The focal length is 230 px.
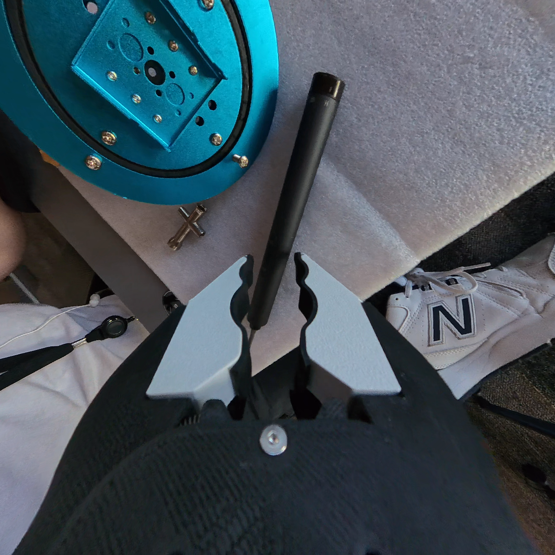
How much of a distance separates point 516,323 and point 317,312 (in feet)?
0.825

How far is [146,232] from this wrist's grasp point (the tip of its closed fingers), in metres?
0.130

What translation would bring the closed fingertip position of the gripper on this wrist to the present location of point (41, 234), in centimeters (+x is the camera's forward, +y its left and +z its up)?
(147.8, 165.4, 28.8)

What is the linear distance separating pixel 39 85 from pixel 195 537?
0.152 meters

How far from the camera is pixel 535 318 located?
0.706 ft

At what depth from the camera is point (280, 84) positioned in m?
0.132

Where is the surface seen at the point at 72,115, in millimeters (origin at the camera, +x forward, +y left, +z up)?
(99, 87, 69)

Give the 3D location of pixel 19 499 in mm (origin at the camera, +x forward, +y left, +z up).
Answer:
(228, 252, -217)

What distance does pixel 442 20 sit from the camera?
101 millimetres

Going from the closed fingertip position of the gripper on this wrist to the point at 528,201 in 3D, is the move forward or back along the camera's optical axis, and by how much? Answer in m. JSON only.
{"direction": "forward", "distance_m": 0.442}

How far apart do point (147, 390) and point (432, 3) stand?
0.184m

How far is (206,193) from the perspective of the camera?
0.469 ft

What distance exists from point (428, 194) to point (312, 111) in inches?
2.88

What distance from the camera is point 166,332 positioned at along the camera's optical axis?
0.082 metres

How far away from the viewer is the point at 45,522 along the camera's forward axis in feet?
0.140

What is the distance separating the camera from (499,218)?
63.0 centimetres

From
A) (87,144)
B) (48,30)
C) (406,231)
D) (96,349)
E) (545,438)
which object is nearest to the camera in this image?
(48,30)

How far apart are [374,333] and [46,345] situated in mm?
398

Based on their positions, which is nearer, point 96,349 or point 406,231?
point 406,231

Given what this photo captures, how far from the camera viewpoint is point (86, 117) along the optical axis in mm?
101

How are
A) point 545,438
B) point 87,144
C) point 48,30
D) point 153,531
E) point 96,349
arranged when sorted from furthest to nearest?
1. point 545,438
2. point 96,349
3. point 87,144
4. point 48,30
5. point 153,531

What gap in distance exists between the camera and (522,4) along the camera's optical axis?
91mm

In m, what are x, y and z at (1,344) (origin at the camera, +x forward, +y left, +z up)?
(0.271, 0.321, -0.078)

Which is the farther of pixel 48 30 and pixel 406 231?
pixel 406 231

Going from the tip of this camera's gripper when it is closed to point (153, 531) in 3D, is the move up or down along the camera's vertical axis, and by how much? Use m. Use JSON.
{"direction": "down", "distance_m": 0.056}

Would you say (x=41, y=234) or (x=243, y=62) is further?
(x=41, y=234)

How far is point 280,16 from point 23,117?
0.424 feet
